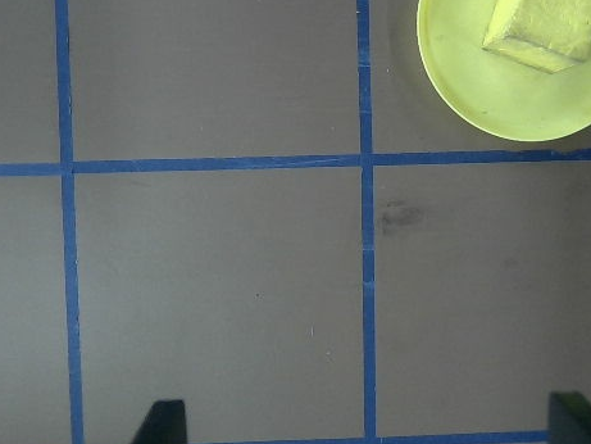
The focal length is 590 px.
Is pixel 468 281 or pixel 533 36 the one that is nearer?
pixel 533 36

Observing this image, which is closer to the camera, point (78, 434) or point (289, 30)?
point (289, 30)

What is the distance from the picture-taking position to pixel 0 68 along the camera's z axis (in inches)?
18.75

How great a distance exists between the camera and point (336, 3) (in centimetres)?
46.7

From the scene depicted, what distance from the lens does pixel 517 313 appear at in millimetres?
496

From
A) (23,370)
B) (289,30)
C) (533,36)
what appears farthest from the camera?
(23,370)

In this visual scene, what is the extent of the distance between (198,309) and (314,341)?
0.329ft

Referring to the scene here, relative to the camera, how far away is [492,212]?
486mm

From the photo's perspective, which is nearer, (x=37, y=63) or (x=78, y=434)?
(x=37, y=63)

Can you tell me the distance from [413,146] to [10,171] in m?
0.326

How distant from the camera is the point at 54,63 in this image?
0.475 m

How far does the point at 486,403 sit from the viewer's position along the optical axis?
1.657 ft

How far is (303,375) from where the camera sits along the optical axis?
504 mm

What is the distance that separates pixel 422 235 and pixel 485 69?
0.144 m

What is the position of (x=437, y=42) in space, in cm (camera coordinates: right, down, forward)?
(11.5, -14.4, 46.7)

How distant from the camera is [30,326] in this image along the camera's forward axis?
501 millimetres

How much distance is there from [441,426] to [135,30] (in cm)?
41.4

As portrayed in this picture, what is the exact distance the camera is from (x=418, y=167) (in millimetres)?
482

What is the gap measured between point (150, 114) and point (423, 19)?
0.759ft

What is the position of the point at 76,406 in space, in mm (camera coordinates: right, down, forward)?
(-181, 152, 509)

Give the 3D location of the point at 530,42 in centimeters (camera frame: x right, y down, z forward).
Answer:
(16.7, -12.7, 40.9)

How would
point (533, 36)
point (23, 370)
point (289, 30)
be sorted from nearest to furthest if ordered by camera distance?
point (533, 36) → point (289, 30) → point (23, 370)

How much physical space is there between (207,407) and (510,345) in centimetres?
26.0
